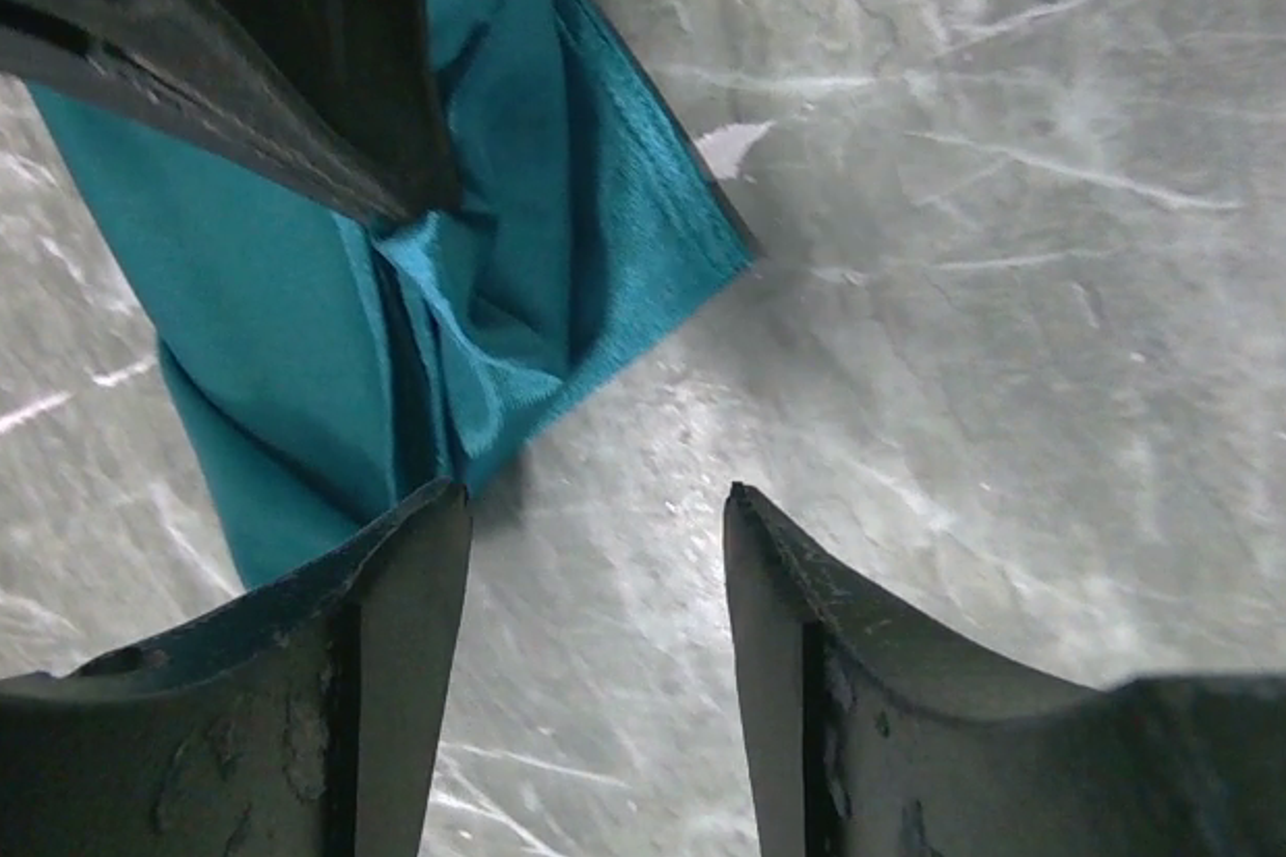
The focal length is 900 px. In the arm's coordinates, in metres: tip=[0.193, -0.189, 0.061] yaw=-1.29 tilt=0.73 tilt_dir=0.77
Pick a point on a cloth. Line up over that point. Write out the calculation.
Cloth: at (378, 353)
Going straight down, the gripper lands at: (698, 412)
Error right in the picture ≈ -0.074 m
Error up in the picture ≈ 0.009 m
Picture right, in the arm's axes = (cos(yaw), sin(yaw)) = (cos(-1.29), sin(-1.29)) = (0.277, -0.961)
Picture up, in the arm's axes = (-sin(yaw), cos(yaw)) = (0.961, 0.277)
Move = error right · picture right + error up · picture up = -0.074 · (0.277, -0.961) + 0.009 · (0.961, 0.277) = (-0.012, 0.074) m
Target = tip + move = (0.193, -0.189) + (-0.012, 0.074) = (0.181, -0.115) m
Distance to move = √((-0.012)² + 0.074²) = 0.075 m
Lined up already (within 0.02 m)? 0.075 ≥ 0.02, so no
